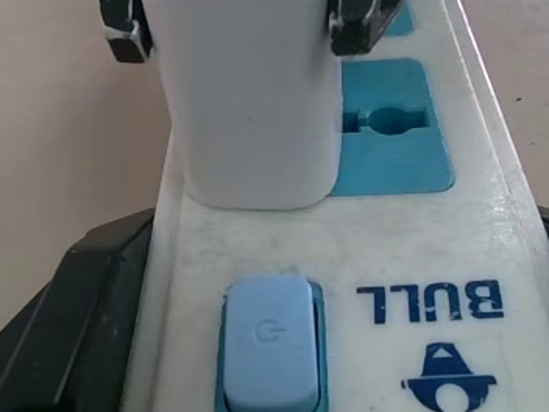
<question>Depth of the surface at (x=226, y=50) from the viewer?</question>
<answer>The depth is 7.0 centimeters.</answer>
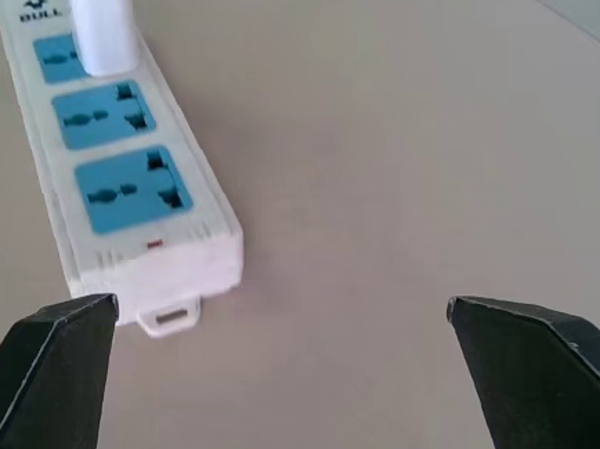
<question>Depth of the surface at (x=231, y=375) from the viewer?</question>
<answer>The depth is 18.2 centimeters.</answer>
